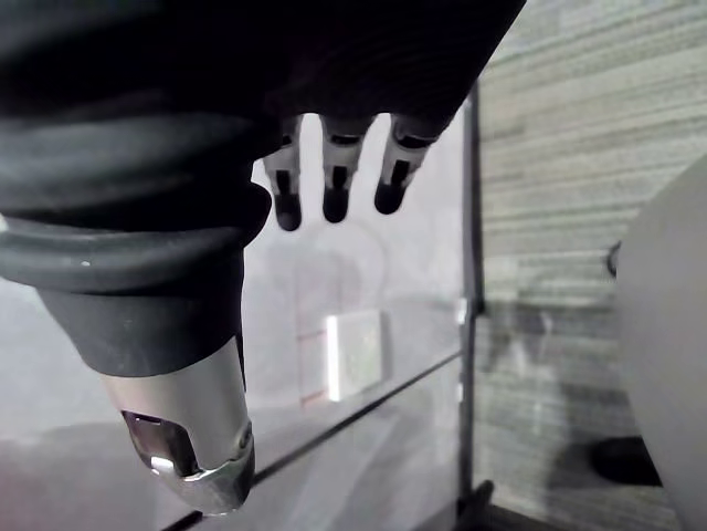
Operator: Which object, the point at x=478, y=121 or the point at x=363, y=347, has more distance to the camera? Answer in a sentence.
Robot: Of the point at x=478, y=121 and the point at x=363, y=347, the one farther from the camera is the point at x=478, y=121.
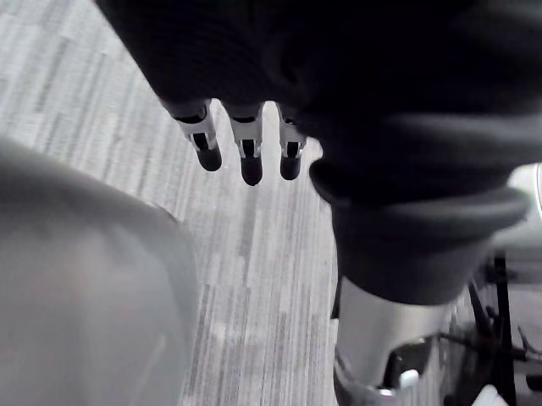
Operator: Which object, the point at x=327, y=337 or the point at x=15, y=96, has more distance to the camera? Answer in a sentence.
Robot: Of the point at x=327, y=337 and the point at x=15, y=96, the one farther from the camera is the point at x=327, y=337.
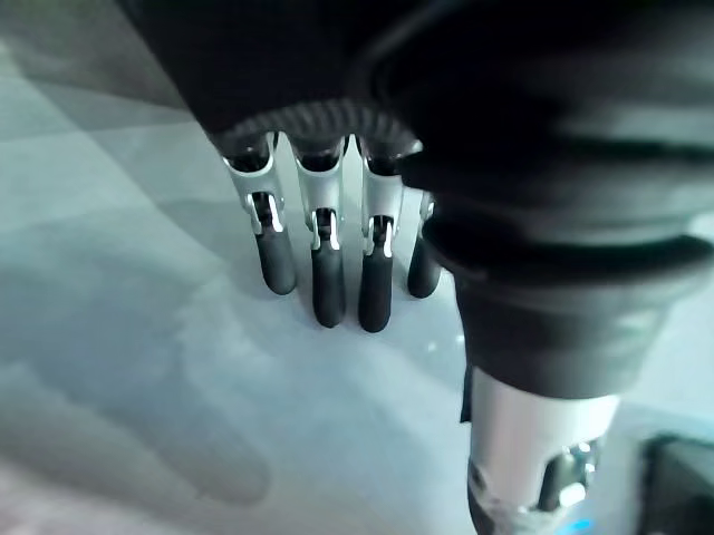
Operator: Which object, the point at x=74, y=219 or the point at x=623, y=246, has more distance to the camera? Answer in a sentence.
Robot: Of the point at x=74, y=219 and the point at x=623, y=246, the one farther from the camera is the point at x=74, y=219.
